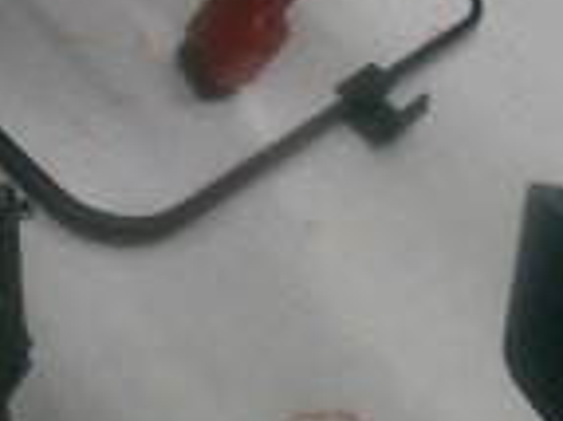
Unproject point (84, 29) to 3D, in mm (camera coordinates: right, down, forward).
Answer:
(-45, -41, 191)

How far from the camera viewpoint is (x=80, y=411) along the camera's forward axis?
14.0cm

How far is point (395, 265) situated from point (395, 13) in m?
0.084

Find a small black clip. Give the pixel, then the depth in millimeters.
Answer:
[375,104], 209 millimeters

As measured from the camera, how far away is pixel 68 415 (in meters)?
0.139

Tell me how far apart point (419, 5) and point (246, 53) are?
8.3 centimetres

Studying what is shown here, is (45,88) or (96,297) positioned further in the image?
(45,88)

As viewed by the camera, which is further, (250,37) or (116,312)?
(250,37)

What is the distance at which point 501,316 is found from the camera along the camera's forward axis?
19.0cm

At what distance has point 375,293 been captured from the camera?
0.181 metres

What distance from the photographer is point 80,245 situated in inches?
6.29

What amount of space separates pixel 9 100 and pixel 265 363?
74 mm

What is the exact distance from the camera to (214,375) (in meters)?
0.154

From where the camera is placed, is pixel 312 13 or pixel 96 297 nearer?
pixel 96 297

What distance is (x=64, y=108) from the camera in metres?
0.175

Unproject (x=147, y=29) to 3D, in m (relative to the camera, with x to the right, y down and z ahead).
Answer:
(-0.032, -0.042, 0.199)

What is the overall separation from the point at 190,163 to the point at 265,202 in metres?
0.019

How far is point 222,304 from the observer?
0.164 meters
